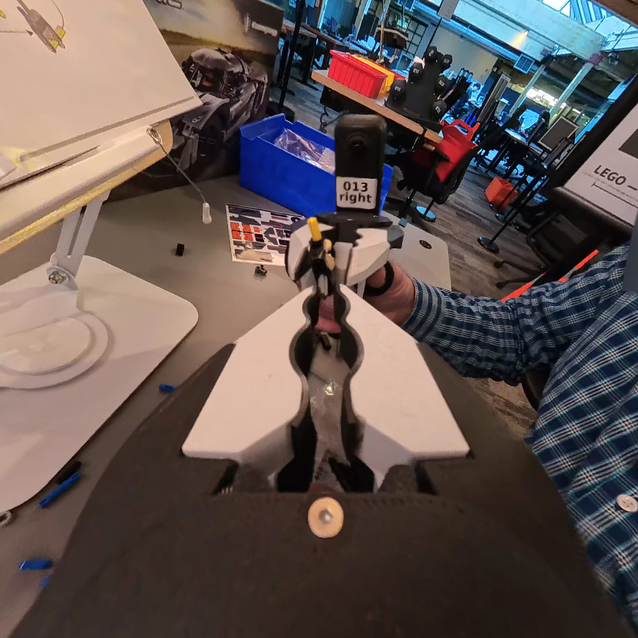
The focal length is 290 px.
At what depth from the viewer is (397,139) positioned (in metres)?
1.639

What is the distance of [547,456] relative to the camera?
0.257 meters

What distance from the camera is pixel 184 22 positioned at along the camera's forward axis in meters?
0.361

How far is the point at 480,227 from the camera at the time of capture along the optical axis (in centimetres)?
328.8

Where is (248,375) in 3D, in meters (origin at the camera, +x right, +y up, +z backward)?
(-0.020, -0.016, -0.083)

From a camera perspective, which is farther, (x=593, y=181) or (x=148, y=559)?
(x=593, y=181)

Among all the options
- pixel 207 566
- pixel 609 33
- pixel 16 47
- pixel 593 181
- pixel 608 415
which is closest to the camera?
pixel 207 566

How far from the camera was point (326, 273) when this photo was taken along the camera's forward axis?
15.7 centimetres

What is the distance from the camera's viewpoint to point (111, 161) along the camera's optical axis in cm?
18.3

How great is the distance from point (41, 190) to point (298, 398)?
169mm

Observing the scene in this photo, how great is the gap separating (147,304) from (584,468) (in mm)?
436

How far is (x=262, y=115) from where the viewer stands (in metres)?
0.575

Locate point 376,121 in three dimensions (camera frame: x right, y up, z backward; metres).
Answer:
(0.048, 0.165, -0.238)

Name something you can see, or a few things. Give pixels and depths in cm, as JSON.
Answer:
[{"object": "flat sticker sheet", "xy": [259, 236], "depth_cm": 48.9}, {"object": "blue plastic bin", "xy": [281, 175], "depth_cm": 53.4}, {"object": "open paper booklet", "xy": [77, 49], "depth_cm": 19.1}, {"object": "white stand", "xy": [59, 346], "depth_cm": 26.2}, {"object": "grey tabletop", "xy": [152, 234], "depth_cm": 40.7}]

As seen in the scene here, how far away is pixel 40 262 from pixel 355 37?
20.621 ft

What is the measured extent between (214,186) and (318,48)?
539.6 cm

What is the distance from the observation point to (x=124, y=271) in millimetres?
346

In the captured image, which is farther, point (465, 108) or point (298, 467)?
point (465, 108)
